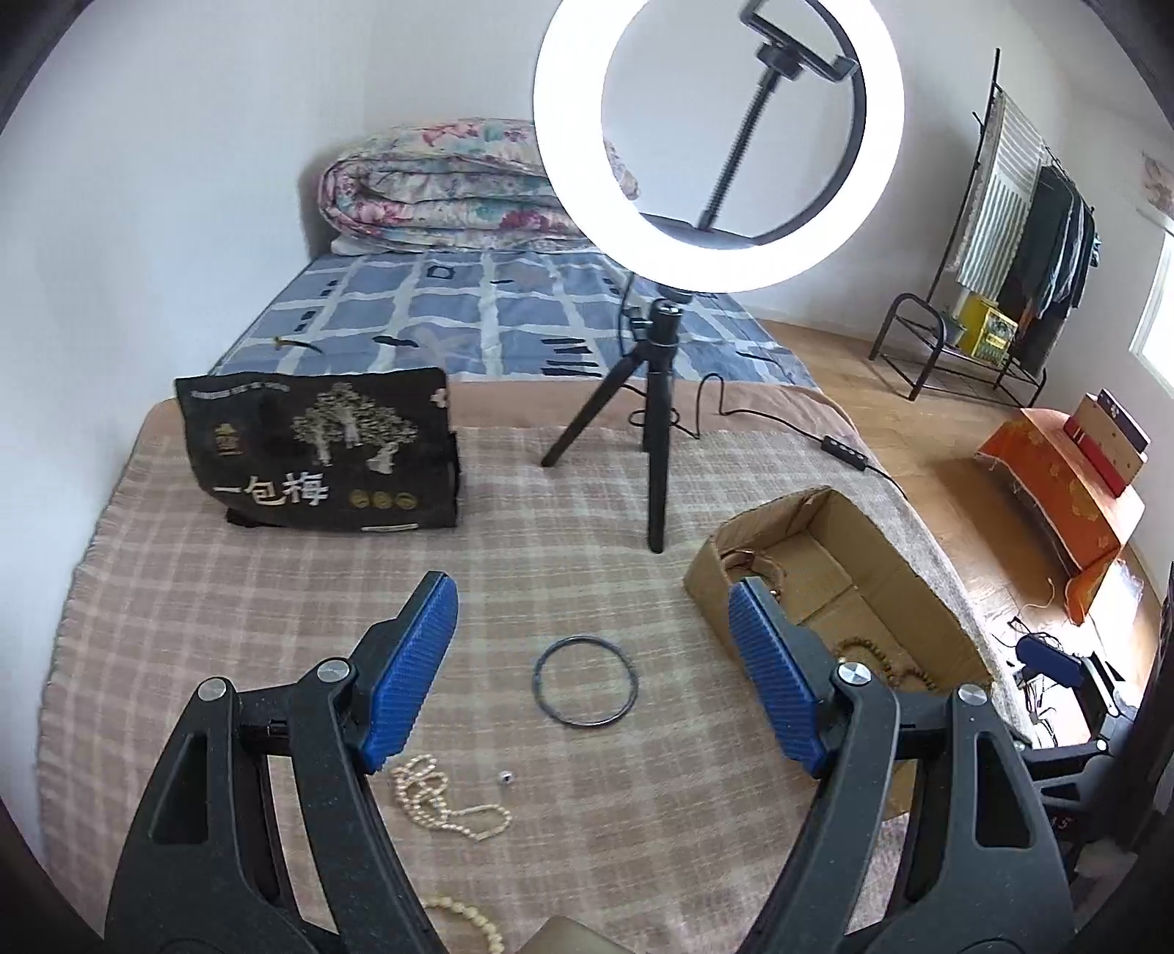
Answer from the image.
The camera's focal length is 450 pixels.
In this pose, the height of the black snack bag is 13.8 cm.
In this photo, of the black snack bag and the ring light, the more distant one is the black snack bag.
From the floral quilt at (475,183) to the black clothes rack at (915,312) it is 193.7 cm.
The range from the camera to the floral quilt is 85.9 cm.
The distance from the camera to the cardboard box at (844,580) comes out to 36.7 cm.
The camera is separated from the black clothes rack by 162.1 cm.
